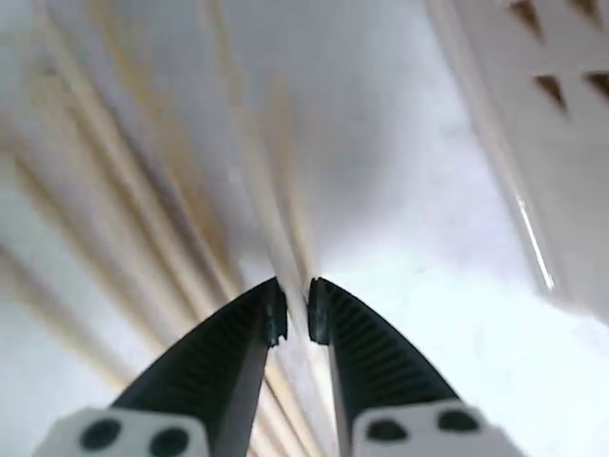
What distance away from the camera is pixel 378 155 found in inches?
4.99

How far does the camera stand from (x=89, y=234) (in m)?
0.125

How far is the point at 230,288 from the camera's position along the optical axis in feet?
0.444

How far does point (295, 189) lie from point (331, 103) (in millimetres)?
27

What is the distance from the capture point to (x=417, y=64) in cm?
11.9

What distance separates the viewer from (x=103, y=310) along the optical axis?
133 millimetres

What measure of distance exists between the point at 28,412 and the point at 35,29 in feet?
0.389

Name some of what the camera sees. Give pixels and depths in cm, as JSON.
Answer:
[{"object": "single chopstick", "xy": [270, 209], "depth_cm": 12.9}]

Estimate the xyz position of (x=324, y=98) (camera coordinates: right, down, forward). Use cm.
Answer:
(0.3, -3.7, 12.0)

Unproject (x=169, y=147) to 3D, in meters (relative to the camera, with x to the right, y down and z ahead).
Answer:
(-0.040, -0.023, 0.120)

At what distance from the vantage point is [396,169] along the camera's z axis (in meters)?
0.129

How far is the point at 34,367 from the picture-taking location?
5.38 inches

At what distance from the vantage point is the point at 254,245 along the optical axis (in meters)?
0.132

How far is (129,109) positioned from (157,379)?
0.233ft

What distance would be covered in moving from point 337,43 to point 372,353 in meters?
0.081
